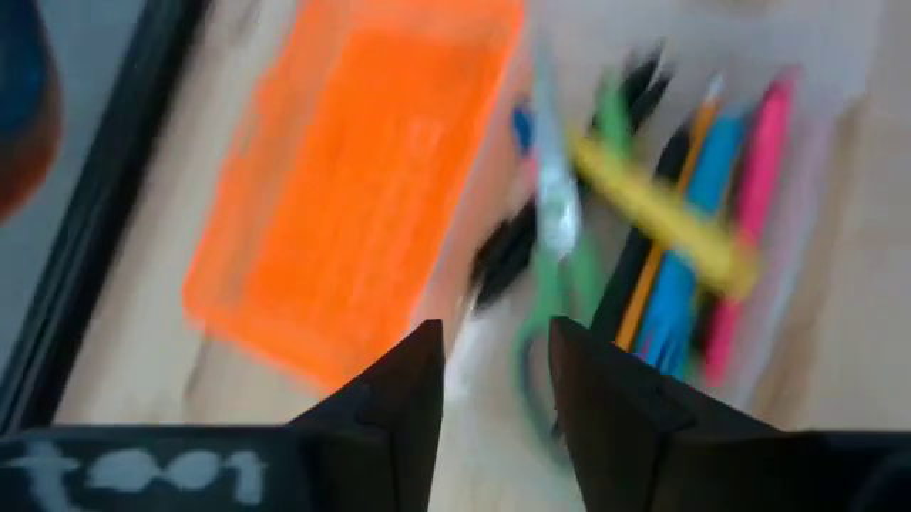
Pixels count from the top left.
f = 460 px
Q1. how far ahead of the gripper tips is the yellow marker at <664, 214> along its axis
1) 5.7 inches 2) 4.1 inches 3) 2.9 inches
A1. 3

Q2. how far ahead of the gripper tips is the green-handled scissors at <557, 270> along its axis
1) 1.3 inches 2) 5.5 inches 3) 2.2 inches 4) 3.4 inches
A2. 4

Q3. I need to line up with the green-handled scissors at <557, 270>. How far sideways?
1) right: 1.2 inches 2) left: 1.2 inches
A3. 1

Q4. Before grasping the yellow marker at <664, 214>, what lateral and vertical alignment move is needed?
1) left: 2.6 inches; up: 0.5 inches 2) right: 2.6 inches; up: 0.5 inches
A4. 2

